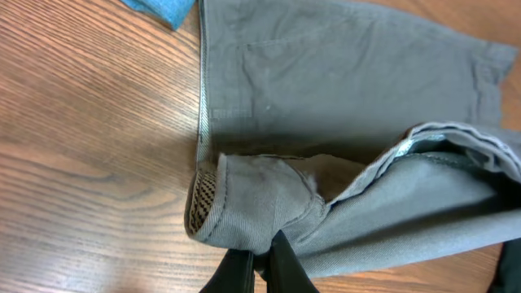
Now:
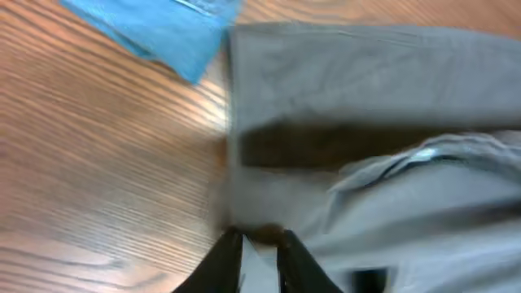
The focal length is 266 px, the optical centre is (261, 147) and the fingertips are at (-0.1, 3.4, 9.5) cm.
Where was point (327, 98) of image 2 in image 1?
[276, 48]
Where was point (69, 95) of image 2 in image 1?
[77, 36]
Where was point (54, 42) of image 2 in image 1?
out of view
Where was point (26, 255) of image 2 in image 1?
[39, 166]
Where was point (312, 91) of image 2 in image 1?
[264, 40]
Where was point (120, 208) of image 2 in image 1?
[116, 130]
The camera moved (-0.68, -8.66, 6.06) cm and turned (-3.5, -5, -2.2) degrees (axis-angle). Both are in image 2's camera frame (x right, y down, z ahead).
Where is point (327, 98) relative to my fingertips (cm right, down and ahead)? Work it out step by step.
Match in image 1: (276, 48)
Lens distortion: small
With the camera's turn undone = (276, 48) rotated by (3.5, 5, 2.2) degrees = (304, 29)
Shift in y = 29 - 98 = -69 px
Pixels from centre = 29 - 147 = -118 px
Depth = (focal length × move down - pixels from centre × move ahead) / shift = (266 × (-8.66) - (-118) × 6.06) / (-69) = (-2303.56 - (-715.08)) / (-69) = -1588.48 / (-69) = 23.0 cm
Right of the camera = (x - centre x) × depth / focal length = (327 - 261) × 23.0 / 266 = 5.7 cm
Down from the camera = (y - centre y) × depth / focal length = (98 - 147) × 23.0 / 266 = -4.2 cm
From the fingertips = (right, down, depth) - fingertips = (5.7, -4.2, 23.0) - (-0.1, 3.4, 9.5) = (5.8, -7.6, 13.5) cm
If I closed now, would that point be between the fingertips? no
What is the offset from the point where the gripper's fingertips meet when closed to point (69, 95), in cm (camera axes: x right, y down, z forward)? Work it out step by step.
Match in image 1: (77, 36)
Lens distortion: small
With the camera's turn undone = (77, 36) rotated by (3.5, 5, 2.2) degrees = (109, 17)
Shift in y = 17 - 95 = -78 px
Pixels from centre = 17 - 147 = -130 px
Depth = (focal length × move down - pixels from centre × move ahead) / shift = (266 × (-8.66) - (-130) × 6.06) / (-78) = (-2303.56 - (-787.8)) / (-78) = -1515.76 / (-78) = 19.4 cm
Right of the camera ≈ -14.2 cm
Down from the camera ≈ -3.8 cm
From the fingertips = (right, down, depth) - fingertips = (-14.2, -3.8, 19.4) - (-0.1, 3.4, 9.5) = (-14.1, -7.2, 9.9) cm
If I closed now, would that point be between the fingertips? no
